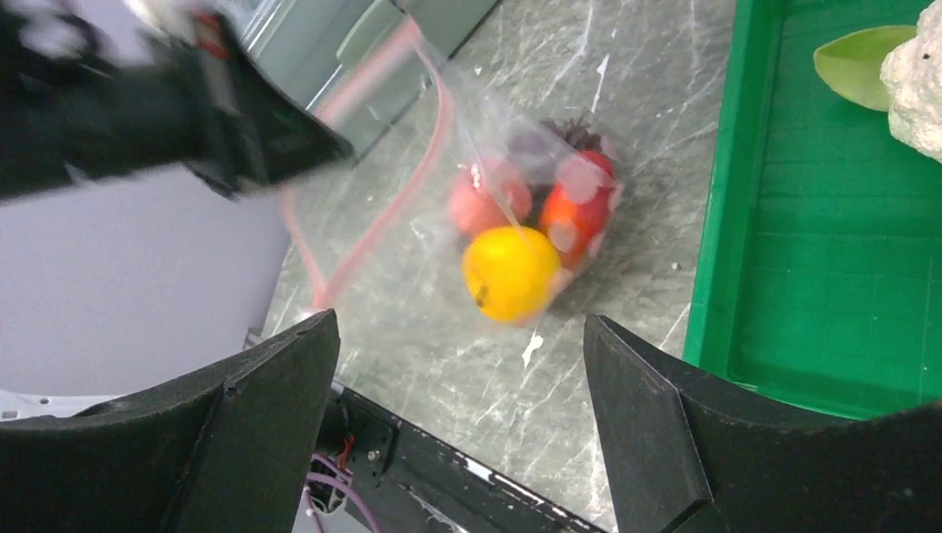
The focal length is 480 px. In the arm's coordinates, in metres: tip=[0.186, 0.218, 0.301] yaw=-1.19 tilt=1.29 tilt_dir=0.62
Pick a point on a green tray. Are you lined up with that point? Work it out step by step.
Green tray: pixel (815, 308)
Going straight down, the gripper lands at: (716, 386)
Gap right in the image ≈ 0.072 m
Gap up in the image ≈ 0.049 m
Image right, in the arm's axes = (cos(yaw), sin(yaw)) = (cos(-1.19), sin(-1.19)) = (0.372, -0.928)
Image up, in the arm's axes = (-sin(yaw), cos(yaw)) = (0.928, 0.372)
Move = gap right · image right + gap up · image up = 0.072 · (0.372, -0.928) + 0.049 · (0.928, 0.372) = (0.072, -0.049) m
Target = tip + move = (0.186, 0.218) + (0.072, -0.049) = (0.258, 0.169) m
Length of the move = √(0.072² + (-0.049)²) = 0.087 m
Lined up (within 0.02 m)? 0.087 ≥ 0.02, so no
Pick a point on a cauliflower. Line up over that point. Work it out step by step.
Cauliflower: pixel (911, 69)
Going straight down, the gripper lands at: (716, 386)
Gap right in the image ≈ 0.149 m
Gap up in the image ≈ 0.171 m
Image right, in the arm's axes = (cos(yaw), sin(yaw)) = (cos(-1.19), sin(-1.19)) = (0.372, -0.928)
Image up, in the arm's axes = (-sin(yaw), cos(yaw)) = (0.928, 0.372)
Move = gap right · image right + gap up · image up = 0.149 · (0.372, -0.928) + 0.171 · (0.928, 0.372) = (0.214, -0.075) m
Target = tip + move = (0.186, 0.218) + (0.214, -0.075) = (0.400, 0.143) m
Length of the move = √(0.214² + (-0.075)²) = 0.227 m
Lined up before moving (within 0.02 m)? 0.227 ≥ 0.02, so no
